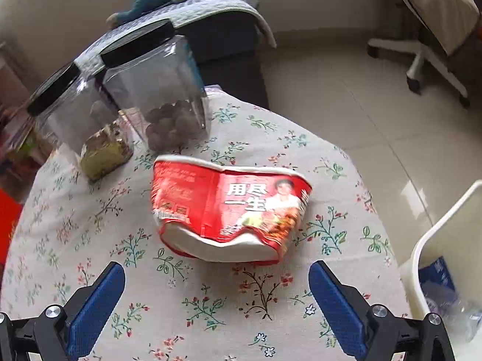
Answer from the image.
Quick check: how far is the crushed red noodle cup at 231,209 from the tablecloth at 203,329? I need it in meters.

0.106 meters

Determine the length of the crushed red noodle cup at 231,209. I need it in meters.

0.117 meters

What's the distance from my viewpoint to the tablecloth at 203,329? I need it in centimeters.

17.3 centimeters

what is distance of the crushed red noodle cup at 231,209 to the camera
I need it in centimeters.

16.9 centimeters

